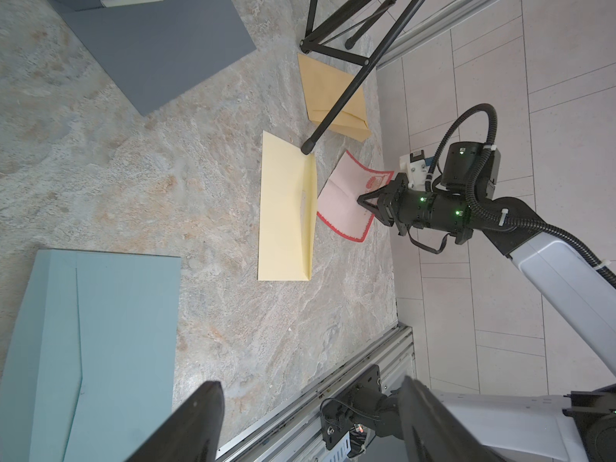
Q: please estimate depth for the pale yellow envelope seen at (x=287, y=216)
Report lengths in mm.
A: roughly 430 millimeters
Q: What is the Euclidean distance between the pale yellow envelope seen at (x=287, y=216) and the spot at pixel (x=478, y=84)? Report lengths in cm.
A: roughly 54.4 centimeters
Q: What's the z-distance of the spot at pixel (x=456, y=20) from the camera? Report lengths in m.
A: roughly 0.612 meters
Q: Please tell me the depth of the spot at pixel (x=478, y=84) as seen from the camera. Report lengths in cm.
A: roughly 59.8 centimeters
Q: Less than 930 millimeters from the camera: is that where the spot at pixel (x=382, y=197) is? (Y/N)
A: Y
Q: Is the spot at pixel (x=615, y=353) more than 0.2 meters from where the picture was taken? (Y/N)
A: Y
